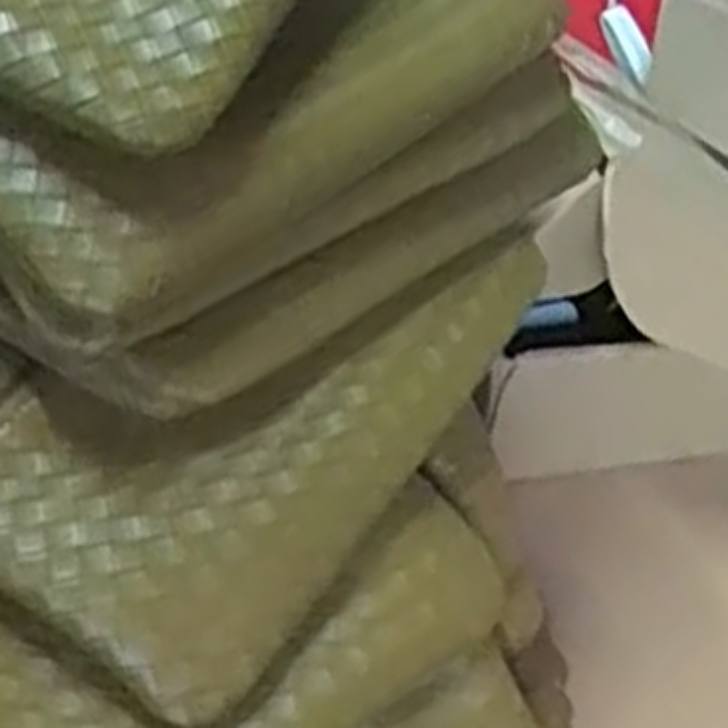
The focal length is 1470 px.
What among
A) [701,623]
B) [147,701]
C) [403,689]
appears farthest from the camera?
[701,623]

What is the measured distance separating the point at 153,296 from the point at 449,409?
10.0cm

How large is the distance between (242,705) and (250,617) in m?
0.025

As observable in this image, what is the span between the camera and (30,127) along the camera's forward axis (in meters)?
0.398

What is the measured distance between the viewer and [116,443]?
0.433 m

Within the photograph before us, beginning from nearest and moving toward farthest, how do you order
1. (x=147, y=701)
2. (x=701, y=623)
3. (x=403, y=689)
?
1. (x=147, y=701)
2. (x=403, y=689)
3. (x=701, y=623)

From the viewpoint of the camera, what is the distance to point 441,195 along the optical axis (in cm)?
47.2

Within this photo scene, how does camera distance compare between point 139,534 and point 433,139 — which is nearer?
point 139,534

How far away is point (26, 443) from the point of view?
1.394 ft

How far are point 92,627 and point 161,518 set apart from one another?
3.8cm

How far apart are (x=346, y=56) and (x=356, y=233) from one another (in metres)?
0.054

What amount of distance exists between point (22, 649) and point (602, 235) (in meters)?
0.315

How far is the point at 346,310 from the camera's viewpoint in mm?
461

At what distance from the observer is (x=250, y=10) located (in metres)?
0.410

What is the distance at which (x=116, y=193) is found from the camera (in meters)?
0.401

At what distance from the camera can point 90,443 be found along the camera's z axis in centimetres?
43.1

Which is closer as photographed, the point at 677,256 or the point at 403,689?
the point at 403,689

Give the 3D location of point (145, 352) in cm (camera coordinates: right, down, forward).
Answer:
(-6.3, -0.3, 41.9)

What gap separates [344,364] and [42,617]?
124mm

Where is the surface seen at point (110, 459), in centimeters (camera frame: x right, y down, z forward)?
(-7.5, 2.8, 43.0)

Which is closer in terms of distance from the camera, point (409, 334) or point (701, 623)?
point (409, 334)

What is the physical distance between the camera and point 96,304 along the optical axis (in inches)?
15.67

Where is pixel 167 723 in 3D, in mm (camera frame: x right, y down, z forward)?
(-55, 100, 406)
